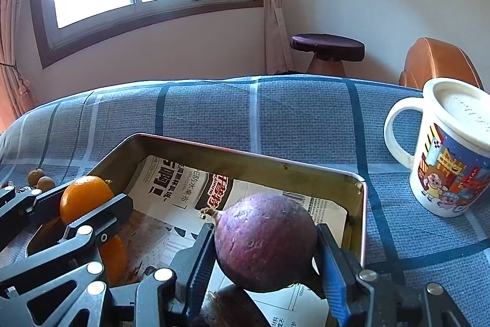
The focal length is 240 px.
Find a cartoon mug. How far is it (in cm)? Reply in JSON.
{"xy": [452, 139], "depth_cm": 12.3}
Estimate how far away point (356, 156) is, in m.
0.219
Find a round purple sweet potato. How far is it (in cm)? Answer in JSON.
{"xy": [265, 237], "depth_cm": 9.0}
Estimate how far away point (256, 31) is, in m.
1.881
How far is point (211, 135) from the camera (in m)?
0.233
